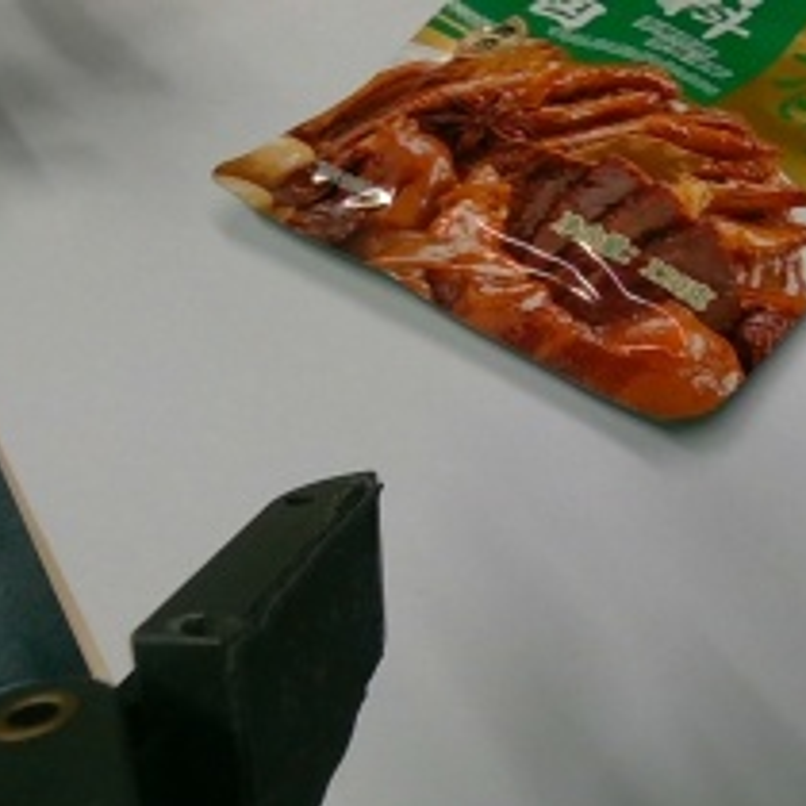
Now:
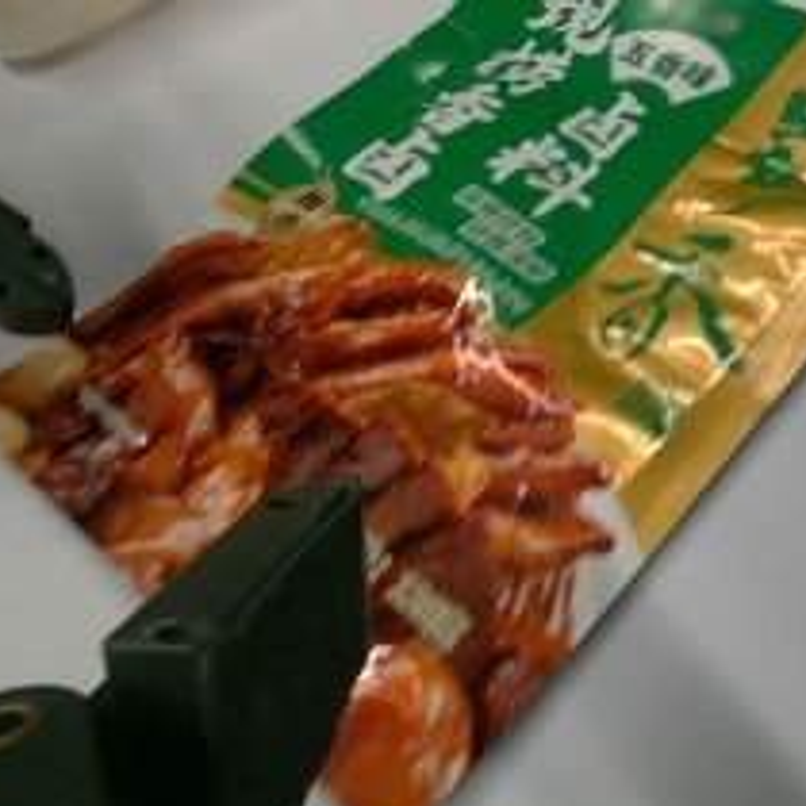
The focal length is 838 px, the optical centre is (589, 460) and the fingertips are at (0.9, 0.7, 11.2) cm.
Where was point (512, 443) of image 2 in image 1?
[725, 175]
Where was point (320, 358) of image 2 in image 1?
[539, 128]
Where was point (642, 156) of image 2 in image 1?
[788, 0]
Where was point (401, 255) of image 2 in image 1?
[596, 62]
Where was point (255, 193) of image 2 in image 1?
[450, 32]
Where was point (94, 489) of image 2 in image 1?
[343, 228]
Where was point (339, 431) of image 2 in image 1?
[572, 169]
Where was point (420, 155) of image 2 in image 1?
[595, 1]
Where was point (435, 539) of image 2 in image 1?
[674, 235]
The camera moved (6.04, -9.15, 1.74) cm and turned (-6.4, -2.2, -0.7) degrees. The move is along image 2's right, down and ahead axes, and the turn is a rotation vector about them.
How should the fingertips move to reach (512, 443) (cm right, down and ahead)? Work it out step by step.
In image 1: (725, 175)
Lens distortion: small
Without the rotation = (725, 175) rotated by (6.4, 2.2, 0.7) degrees = (770, 65)
Parallax in y = 65 - 443 = -378 px
Pixels from centre = 65 - 460 = -395 px
Depth = (focal length × move down - pixels from centre × move ahead) / parallax = (838 × (-9.15) - (-395) × 1.74) / (-378) = (-7667.7 - (-687.3)) / (-378) = -6980.4 / (-378) = 18.5 cm
Right of the camera = (x - centre x) × depth / focal length = (512 - 589) × 18.5 / 838 = -1.7 cm
Down from the camera = (y - centre y) × depth / focal length = (443 - 460) × 18.5 / 838 = -0.4 cm
Offset = (right, down, depth) - fingertips = (-1.7, -0.4, 18.5) - (0.9, 0.7, 11.2) = (-2.6, -1.1, 7.3) cm
Between the fingers? no
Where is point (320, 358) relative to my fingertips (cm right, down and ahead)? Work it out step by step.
In image 1: (539, 128)
Lens distortion: small
Without the rotation = (539, 128) rotated by (6.4, 2.2, 0.7) degrees = (574, 14)
Parallax in y = 14 - 358 = -344 px
Pixels from centre = 14 - 460 = -446 px
Depth = (focal length × move down - pixels from centre × move ahead) / parallax = (838 × (-9.15) - (-446) × 1.74) / (-344) = (-7667.7 - (-776.04)) / (-344) = -6891.66 / (-344) = 20.0 cm
Right of the camera = (x - centre x) × depth / focal length = (320 - 589) × 20.0 / 838 = -6.4 cm
Down from the camera = (y - centre y) × depth / focal length = (358 - 460) × 20.0 / 838 = -2.4 cm
Offset = (right, down, depth) - fingertips = (-6.4, -2.4, 20.0) - (0.9, 0.7, 11.2) = (-7.3, -3.1, 8.8) cm
Between the fingers? no
